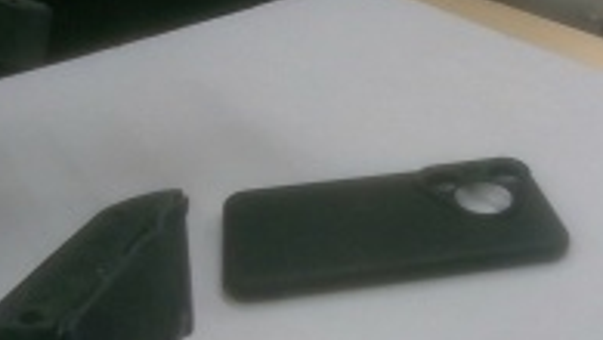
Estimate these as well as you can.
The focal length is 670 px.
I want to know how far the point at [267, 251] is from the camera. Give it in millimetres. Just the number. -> 318
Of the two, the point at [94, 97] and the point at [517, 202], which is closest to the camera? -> point at [517, 202]
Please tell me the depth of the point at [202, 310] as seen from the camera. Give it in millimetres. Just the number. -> 302
